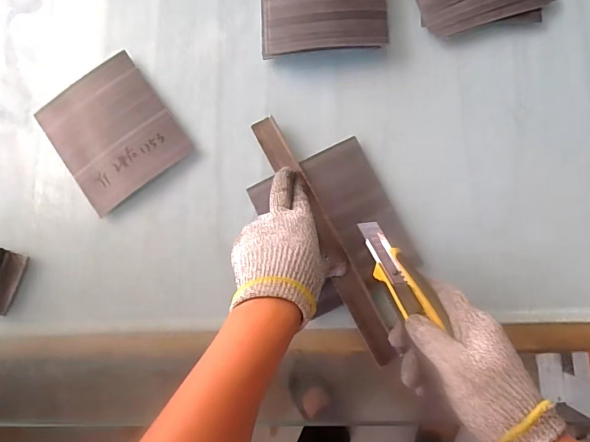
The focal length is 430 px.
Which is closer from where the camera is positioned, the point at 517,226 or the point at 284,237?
the point at 284,237

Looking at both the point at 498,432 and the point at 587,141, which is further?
the point at 587,141

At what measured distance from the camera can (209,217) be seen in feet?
1.620

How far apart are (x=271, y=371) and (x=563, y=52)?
459 mm

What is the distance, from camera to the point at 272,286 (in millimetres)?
341

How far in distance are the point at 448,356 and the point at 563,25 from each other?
0.405 meters

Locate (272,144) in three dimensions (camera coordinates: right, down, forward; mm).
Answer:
(-24, -84, 478)

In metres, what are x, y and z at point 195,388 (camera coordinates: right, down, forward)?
(-0.067, 0.114, 0.298)

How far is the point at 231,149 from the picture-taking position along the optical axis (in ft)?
1.642

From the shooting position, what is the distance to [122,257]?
492mm

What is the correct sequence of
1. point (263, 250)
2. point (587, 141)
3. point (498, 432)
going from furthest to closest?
point (587, 141) → point (263, 250) → point (498, 432)

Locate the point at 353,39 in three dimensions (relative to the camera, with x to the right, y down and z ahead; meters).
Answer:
(0.065, -0.199, 0.471)

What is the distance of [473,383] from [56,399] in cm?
40.6

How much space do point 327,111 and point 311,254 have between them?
201mm

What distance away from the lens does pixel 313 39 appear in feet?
1.573

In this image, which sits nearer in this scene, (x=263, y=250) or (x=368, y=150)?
(x=263, y=250)

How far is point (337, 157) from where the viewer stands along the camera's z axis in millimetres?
460

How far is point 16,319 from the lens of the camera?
0.493m

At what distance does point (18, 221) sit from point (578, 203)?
0.617m

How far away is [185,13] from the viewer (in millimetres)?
534

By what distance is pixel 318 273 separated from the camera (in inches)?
14.30

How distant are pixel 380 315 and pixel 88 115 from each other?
15.55 inches

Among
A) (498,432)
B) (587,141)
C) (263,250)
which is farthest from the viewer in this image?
(587,141)
